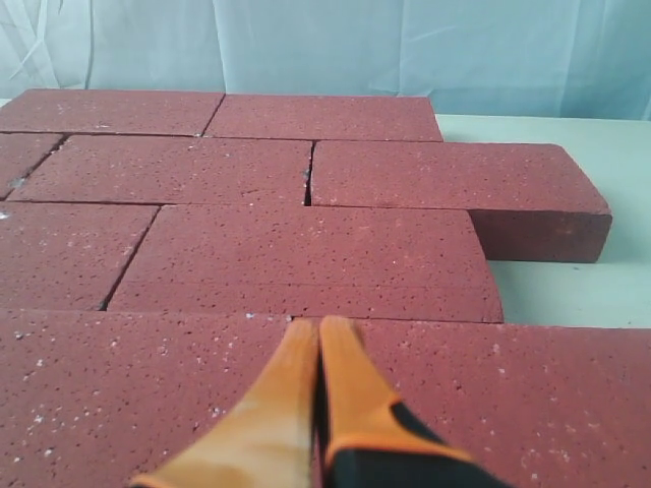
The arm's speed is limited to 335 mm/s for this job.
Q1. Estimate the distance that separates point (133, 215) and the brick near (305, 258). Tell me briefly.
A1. Somewhere around 14.3 centimetres.

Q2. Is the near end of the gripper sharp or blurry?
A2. Blurry

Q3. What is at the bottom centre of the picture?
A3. Orange and black gripper fingers

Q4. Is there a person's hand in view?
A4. No, there is no hand in view.

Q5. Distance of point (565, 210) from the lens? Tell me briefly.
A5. Depth: 39.3 centimetres.

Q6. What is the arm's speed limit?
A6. The arm's speed limit is 335 mm/s.

